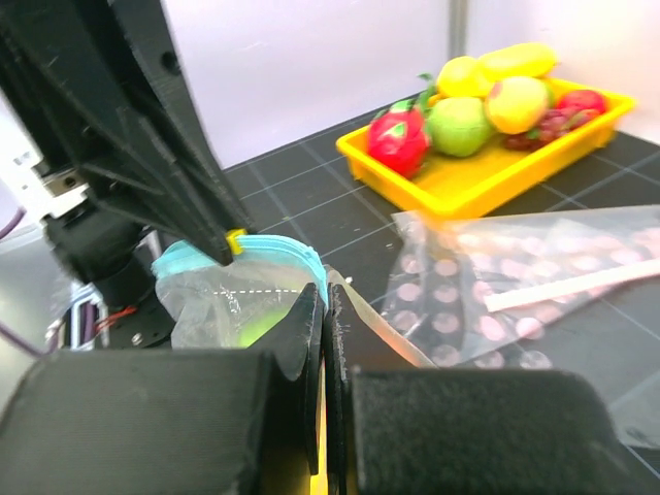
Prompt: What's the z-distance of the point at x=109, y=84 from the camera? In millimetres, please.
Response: approx. 149 millimetres

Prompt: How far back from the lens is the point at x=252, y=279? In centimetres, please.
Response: approx. 16.9 centimetres

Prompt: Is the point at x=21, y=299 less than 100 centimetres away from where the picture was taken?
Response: yes

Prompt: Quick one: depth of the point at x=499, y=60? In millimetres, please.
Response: approx. 636 millimetres

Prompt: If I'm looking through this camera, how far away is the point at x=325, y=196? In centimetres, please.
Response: approx. 63.0 centimetres

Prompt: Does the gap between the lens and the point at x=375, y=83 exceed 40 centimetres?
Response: yes

